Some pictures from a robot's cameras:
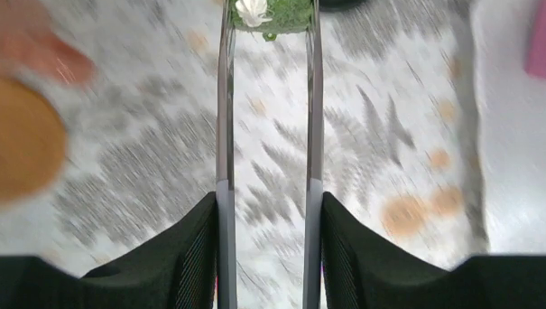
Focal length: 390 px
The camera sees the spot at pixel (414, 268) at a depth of 0.074 m.
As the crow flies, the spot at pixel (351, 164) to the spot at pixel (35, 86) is 0.249 m.
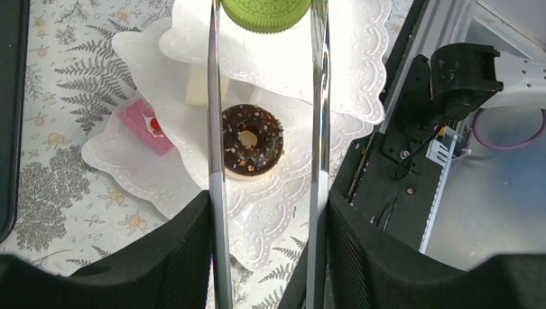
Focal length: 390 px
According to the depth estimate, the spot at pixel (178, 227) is 0.104 m from the camera.
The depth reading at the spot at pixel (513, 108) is 0.681 m.
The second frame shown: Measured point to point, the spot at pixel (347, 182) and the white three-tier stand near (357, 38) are 0.295 m apart.
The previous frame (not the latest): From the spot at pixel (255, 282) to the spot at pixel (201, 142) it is 0.131 m.
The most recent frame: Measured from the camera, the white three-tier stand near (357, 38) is 0.283 m away.
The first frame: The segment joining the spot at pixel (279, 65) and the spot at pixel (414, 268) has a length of 0.242 m.
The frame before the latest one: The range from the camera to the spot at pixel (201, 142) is 0.305 m.
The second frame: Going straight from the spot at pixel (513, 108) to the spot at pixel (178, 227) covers 0.742 m.
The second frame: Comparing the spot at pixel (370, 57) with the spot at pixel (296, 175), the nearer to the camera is the spot at pixel (370, 57).
